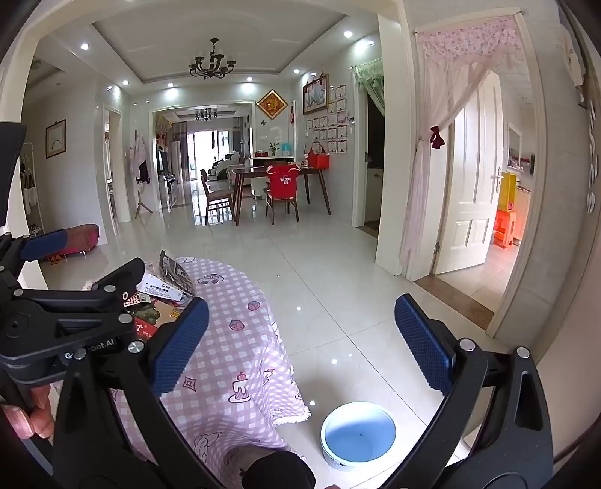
depth gap the spot at [371, 219] vs the spot at [443, 283]: 1.5 m.
depth gap the spot at [328, 376] vs the spot at [140, 335]: 0.7 m.
depth gap the spot at [151, 120] vs the spot at [251, 291]: 2.9 m.
depth at the spot at [403, 72]: 1.3 m.
point-to-point distance the spot at [403, 72]–the spot at [251, 291]: 1.8 m.
